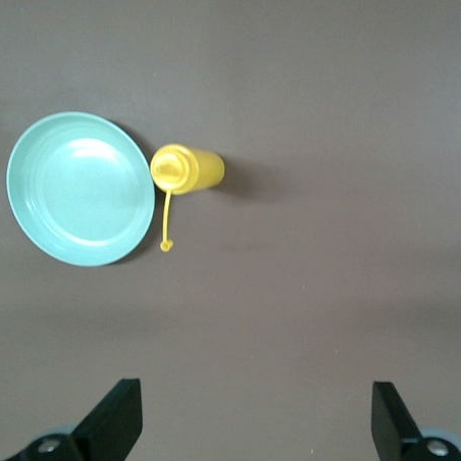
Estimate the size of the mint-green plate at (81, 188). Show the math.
Actual size ≈ 19.9 cm
Edges: (81, 113), (81, 265)
Size in pixels = 265 - 113 = 152 px
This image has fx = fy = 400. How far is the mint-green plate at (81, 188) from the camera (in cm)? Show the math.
Depth = focal length · actual size / size in pixels = 400 · 19.9 / 152 = 52.4 cm
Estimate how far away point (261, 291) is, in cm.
55.1
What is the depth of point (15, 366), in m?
0.602
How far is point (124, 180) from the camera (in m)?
0.522
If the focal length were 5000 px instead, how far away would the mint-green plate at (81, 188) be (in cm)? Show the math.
Depth = focal length · actual size / size in pixels = 5000 · 19.9 / 152 = 654.6 cm
